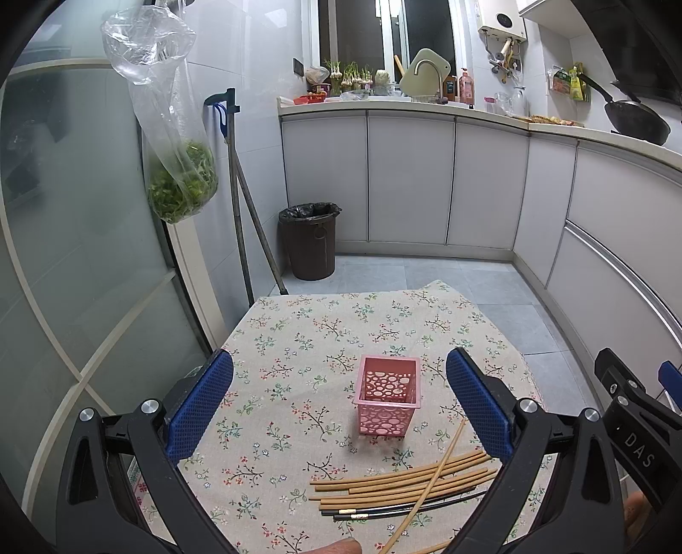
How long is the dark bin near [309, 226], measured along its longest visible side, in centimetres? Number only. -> 36.3
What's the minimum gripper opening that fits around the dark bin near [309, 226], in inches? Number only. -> 8.7
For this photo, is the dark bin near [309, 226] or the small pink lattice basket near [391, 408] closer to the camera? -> small pink lattice basket
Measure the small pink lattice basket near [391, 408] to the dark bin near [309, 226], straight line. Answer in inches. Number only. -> 34.1
